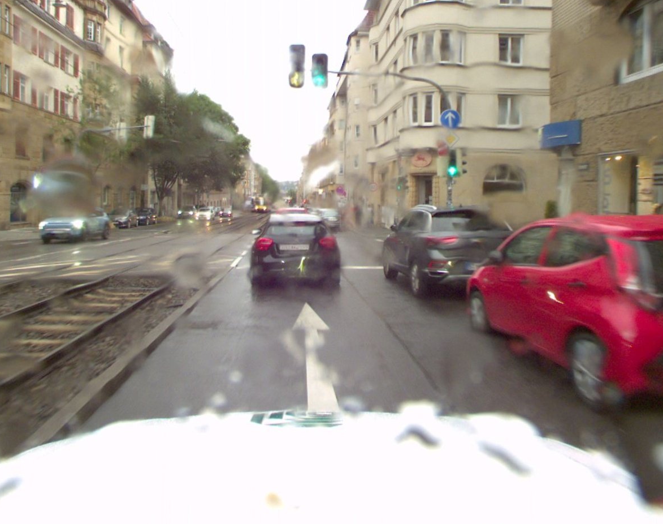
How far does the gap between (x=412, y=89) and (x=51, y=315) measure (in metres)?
24.9

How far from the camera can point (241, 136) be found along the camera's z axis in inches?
2844

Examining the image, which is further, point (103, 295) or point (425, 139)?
point (425, 139)

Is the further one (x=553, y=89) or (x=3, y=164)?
(x=3, y=164)

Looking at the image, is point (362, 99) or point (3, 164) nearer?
point (3, 164)

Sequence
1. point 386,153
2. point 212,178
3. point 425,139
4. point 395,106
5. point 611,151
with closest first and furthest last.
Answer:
1. point 611,151
2. point 425,139
3. point 395,106
4. point 386,153
5. point 212,178

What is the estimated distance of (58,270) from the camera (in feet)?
39.7

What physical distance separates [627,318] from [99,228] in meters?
23.9

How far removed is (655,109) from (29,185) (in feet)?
109

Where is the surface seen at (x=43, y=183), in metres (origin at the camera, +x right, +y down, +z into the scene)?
(-18.66, -4.99, 33.62)

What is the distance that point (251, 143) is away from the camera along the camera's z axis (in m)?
71.6

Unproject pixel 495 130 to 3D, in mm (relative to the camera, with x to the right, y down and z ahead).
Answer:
(8513, -6944, 29148)

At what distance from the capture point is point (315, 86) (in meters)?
16.4

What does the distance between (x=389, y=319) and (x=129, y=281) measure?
20.8 ft

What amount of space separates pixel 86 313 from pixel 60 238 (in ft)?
52.8

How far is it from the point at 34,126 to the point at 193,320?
31459 millimetres

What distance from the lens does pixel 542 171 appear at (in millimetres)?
29712

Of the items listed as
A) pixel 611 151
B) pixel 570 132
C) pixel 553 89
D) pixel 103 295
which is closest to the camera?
pixel 103 295

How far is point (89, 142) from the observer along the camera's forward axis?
32743 millimetres

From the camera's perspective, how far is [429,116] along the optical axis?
3368cm

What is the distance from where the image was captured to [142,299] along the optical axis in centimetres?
895

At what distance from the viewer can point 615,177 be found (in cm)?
1238

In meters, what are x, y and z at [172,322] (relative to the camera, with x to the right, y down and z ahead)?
(-2.12, 0.76, 7.15)
